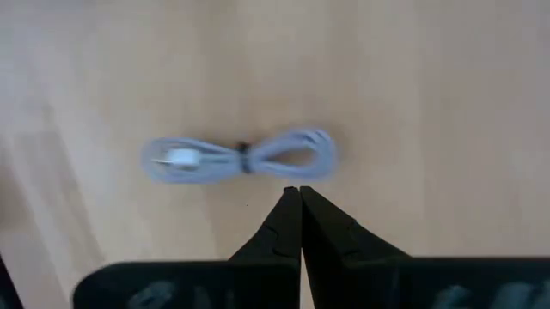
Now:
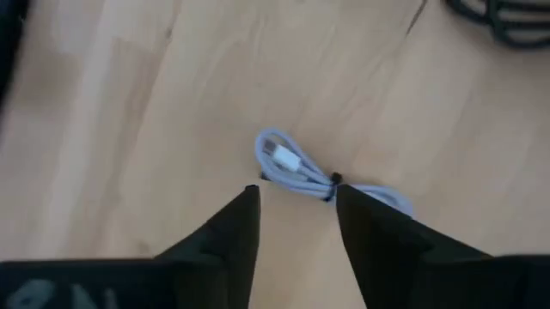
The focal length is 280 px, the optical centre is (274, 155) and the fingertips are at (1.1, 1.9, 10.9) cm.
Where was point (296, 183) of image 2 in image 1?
[208, 172]
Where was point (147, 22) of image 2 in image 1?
[28, 109]
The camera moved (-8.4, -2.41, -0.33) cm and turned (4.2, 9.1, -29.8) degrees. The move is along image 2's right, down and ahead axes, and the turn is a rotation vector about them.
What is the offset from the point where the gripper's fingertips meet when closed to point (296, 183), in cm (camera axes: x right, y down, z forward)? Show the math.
Match in image 1: (208, 172)
Lens distortion: small
With the camera's turn undone = (208, 172) rotated by (-4.2, -9.1, 29.8) degrees = (155, 144)
Disparity in x = 155 - 296 = -141 px
Pixels from centre = 155 - 274 = -119 px
Depth = (focal length * move right - pixels from centre * move ahead) / disparity = (280 * (-8.4) - (-119) * (-0.33)) / (-141) = (-2352 - 39.27) / (-141) = -2391.27 / (-141) = 17.0 cm
Right of the camera = (x - centre x) * depth / focal length = (296 - 274) * 17.0 / 280 = 1.3 cm
Down from the camera = (y - centre y) * depth / focal length = (183 - 155) * 17.0 / 280 = 1.7 cm
From the fingertips = (right, down, depth) - fingertips = (1.3, 1.7, 17.0) - (1.1, 1.9, 10.9) = (0.2, -0.2, 6.1) cm
Between the fingers? no
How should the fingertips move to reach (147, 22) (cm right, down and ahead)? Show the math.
Match in image 1: (28, 109)
Lens distortion: small
With the camera's turn undone = (28, 109) rotated by (-4.2, -9.1, 29.8) degrees = (8, -19)
Disparity in x = 8 - 147 = -139 px
Pixels from centre = 8 - 274 = -266 px
Depth = (focal length * move right - pixels from centre * move ahead) / disparity = (280 * (-8.4) - (-266) * (-0.33)) / (-139) = (-2352 - 87.78) / (-139) = -2439.78 / (-139) = 17.6 cm
Right of the camera = (x - centre x) * depth / focal length = (147 - 274) * 17.6 / 280 = -8.0 cm
Down from the camera = (y - centre y) * depth / focal length = (22 - 155) * 17.6 / 280 = -8.4 cm
From the fingertips = (right, down, depth) - fingertips = (-8.0, -8.4, 17.6) - (1.1, 1.9, 10.9) = (-9.1, -10.3, 6.7) cm
Between the fingers? no
